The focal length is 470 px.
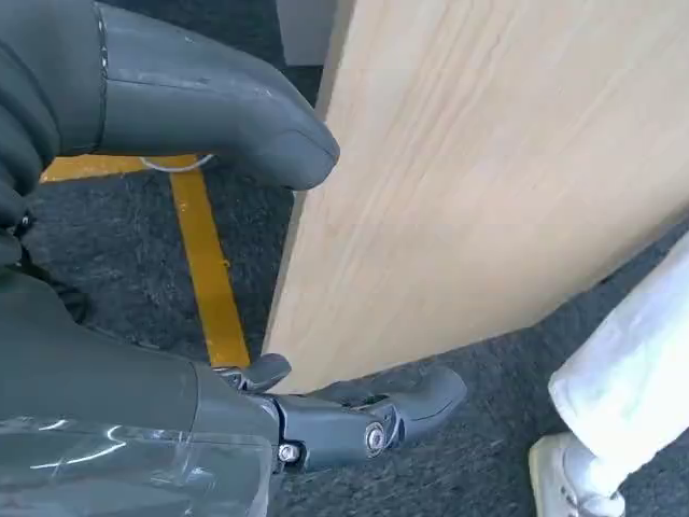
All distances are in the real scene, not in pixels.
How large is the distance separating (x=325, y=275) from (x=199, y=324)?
430 mm

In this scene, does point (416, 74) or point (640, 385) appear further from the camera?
point (640, 385)

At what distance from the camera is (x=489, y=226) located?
440 mm

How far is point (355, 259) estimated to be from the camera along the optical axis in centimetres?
40.2

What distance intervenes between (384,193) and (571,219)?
0.268 metres

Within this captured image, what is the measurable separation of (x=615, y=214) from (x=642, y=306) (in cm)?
16.1

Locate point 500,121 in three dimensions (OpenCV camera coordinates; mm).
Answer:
(101, -90, 305)

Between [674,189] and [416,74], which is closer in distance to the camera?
[416,74]

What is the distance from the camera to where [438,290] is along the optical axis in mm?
548

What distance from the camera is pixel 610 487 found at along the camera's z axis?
2.136ft

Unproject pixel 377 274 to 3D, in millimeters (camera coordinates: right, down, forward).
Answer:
(31, 15, 445)

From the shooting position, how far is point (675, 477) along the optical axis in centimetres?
83.3

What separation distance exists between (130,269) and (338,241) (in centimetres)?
54.3

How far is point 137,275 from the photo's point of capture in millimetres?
773

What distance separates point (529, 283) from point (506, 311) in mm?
108

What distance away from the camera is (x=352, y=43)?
0.698 ft

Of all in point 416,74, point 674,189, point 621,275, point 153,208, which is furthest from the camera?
point 621,275

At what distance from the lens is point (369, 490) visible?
694mm

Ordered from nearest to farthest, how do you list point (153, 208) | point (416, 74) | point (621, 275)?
point (416, 74) < point (153, 208) < point (621, 275)

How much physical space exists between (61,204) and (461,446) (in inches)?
31.26

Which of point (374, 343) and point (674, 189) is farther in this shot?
point (374, 343)

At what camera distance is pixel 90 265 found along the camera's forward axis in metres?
0.760

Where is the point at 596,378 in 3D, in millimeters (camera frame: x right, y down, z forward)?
(351, 167, 646)
